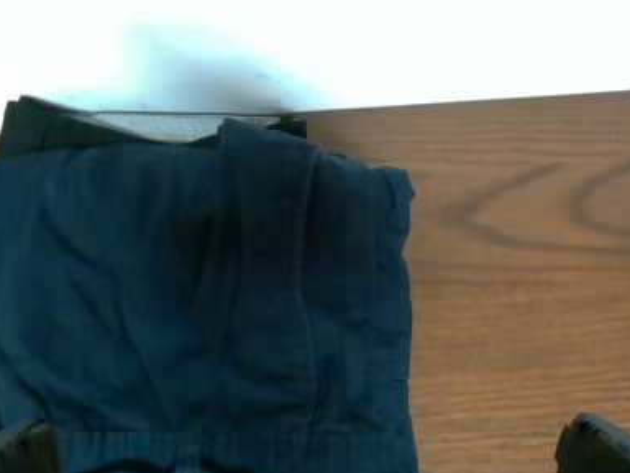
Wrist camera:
Input: Along the approach axis only, how far from the fingertips to the folded navy shorts at 192,321?
Output: Measured along the approach axis, the fingertips are short of the folded navy shorts at 192,321 by 16.9 centimeters.
Input: In which direction and by how much should the end effector translate sideways to align with the folded navy shorts at 192,321?
Output: Taken left-right from the claw, the folded navy shorts at 192,321 is located 6.3 centimeters left.
